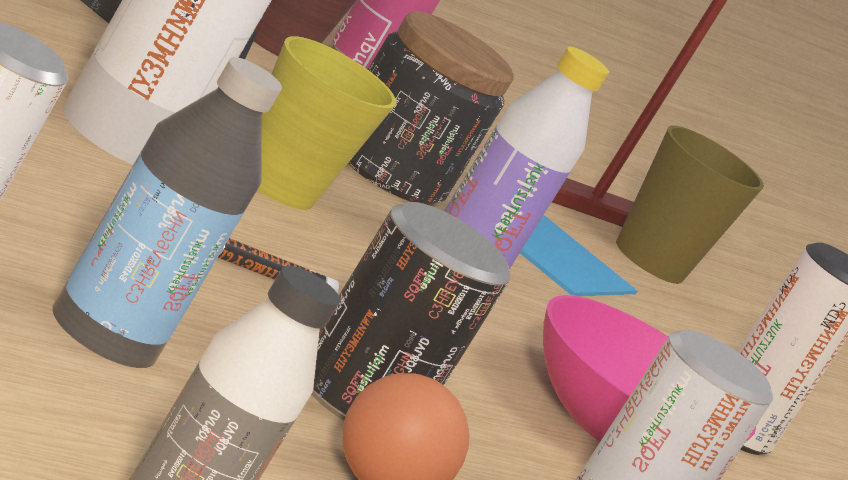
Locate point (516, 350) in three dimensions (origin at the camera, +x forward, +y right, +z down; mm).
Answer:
(1945, 57, 68)

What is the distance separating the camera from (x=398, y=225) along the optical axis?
5.501ft

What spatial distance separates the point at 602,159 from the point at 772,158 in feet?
1.105

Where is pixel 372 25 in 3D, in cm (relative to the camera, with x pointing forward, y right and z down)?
(227.5, -3.7, -15.4)

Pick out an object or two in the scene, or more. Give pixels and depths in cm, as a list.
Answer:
- cup (685, 204): 221.2 cm
- bottle (245, 388): 140.6 cm

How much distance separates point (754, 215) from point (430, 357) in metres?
0.886

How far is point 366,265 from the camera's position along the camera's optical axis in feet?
5.546

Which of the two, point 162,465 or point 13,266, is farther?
point 13,266

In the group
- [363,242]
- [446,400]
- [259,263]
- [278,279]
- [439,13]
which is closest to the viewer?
[278,279]

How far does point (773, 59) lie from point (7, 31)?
5.410 ft

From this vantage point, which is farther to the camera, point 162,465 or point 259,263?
point 259,263

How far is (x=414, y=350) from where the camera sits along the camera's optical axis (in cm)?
168.0

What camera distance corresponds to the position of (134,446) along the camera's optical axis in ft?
5.018

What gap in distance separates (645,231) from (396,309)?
58.2 centimetres

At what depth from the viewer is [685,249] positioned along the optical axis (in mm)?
2228

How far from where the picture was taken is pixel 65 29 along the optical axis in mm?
2018

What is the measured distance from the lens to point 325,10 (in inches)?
86.58

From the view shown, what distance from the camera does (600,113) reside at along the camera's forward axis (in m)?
2.549
